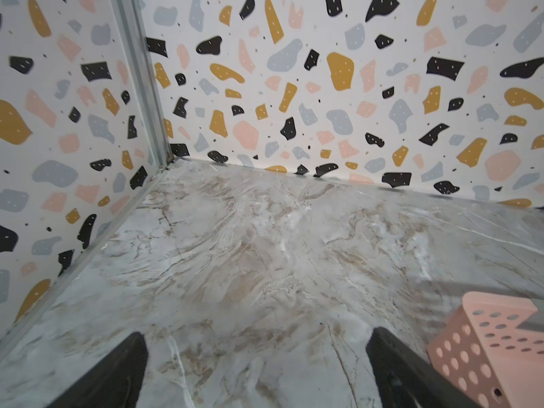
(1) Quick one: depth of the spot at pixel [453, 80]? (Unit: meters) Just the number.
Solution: 0.401
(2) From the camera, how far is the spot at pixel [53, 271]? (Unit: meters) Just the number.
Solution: 0.317
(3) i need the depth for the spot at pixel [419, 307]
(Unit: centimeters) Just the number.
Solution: 29.1
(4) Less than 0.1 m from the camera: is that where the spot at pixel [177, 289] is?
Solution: no
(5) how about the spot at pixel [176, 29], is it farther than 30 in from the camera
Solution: no
